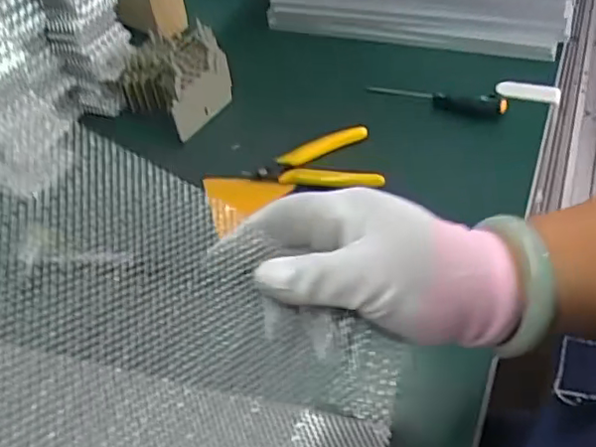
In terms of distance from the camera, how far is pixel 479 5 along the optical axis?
2.070 feet

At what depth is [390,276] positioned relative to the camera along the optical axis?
267 mm

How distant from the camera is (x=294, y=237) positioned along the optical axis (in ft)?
0.967

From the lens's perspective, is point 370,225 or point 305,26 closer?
point 370,225

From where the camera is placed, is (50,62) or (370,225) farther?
(50,62)

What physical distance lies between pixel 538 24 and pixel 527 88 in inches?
3.37

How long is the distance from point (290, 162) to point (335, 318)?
0.287 m

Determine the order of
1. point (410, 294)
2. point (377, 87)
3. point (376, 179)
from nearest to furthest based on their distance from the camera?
point (410, 294)
point (376, 179)
point (377, 87)

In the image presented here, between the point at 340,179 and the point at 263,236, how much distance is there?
24.2 centimetres

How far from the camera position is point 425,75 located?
0.723 meters

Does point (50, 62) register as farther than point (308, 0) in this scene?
No

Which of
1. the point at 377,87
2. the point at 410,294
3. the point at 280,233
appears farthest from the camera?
the point at 377,87

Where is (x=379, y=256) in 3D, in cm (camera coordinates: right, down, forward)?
(3.7, 1.5, 27.2)

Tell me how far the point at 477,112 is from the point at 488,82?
113 millimetres

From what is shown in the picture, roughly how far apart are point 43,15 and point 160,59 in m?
0.116

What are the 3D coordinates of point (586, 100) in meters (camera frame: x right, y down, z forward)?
(0.408, -0.173, 0.849)

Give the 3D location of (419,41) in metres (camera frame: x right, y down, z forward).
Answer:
(0.137, -0.205, 0.679)

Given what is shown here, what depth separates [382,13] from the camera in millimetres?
673

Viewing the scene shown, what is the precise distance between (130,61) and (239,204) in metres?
0.196

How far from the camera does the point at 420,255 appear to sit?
0.275 m

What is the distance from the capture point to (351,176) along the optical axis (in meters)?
0.522

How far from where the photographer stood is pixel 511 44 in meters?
0.648

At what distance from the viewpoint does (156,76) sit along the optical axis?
24.44 inches
